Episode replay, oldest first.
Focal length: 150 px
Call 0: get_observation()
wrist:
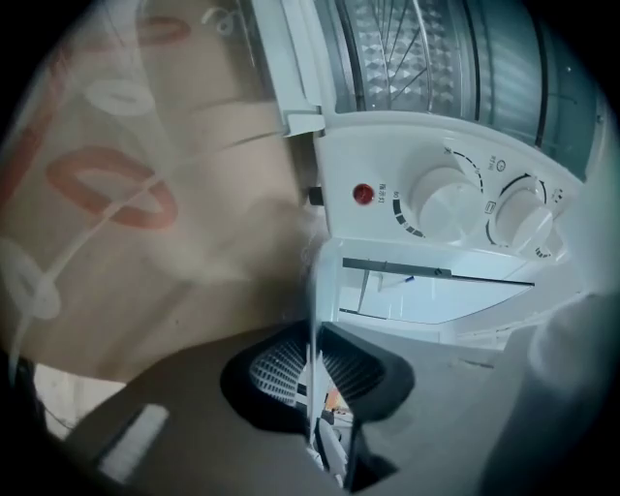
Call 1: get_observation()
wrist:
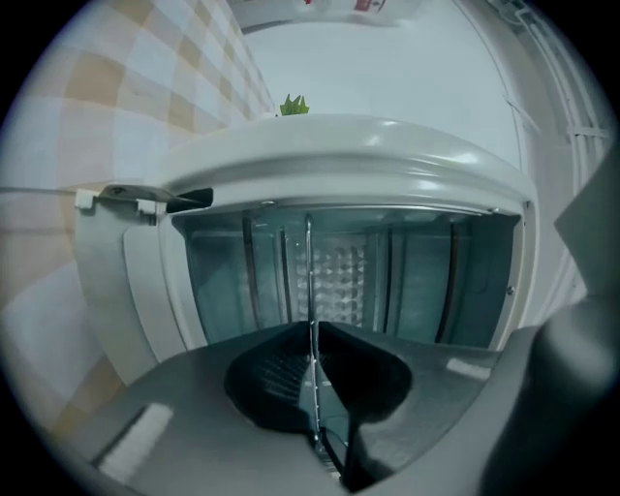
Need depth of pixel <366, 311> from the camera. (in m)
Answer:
0.291 meters
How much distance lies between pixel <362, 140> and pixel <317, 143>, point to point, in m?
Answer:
0.014 meters
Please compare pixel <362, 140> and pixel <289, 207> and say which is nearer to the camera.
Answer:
pixel <362, 140>
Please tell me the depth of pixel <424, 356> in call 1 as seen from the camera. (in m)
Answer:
0.044 meters
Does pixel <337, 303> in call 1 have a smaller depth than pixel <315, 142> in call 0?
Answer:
no
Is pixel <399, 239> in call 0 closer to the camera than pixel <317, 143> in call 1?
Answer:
no
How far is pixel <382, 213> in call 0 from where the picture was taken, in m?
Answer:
0.080 meters
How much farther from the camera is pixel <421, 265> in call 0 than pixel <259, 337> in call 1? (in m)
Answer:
0.378 meters
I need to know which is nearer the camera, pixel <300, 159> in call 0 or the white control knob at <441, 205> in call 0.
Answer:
the white control knob at <441, 205> in call 0
